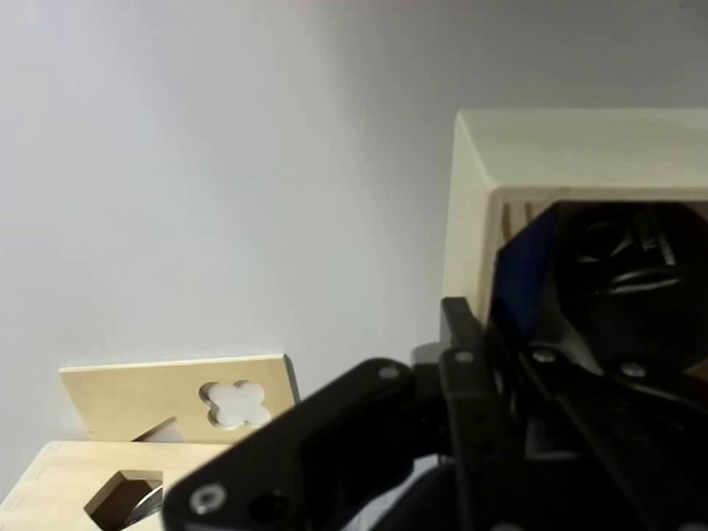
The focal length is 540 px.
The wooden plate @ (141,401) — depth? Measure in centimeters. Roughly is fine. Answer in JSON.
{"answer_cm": 33}
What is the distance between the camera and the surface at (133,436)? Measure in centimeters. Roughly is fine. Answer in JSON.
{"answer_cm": 34}
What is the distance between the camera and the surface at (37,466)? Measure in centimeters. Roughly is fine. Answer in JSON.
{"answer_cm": 33}
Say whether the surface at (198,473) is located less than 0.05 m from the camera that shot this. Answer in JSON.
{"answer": false}
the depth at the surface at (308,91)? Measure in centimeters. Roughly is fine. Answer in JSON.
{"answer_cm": 23}
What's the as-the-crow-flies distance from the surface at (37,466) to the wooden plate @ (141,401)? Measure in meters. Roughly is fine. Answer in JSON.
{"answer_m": 0.07}
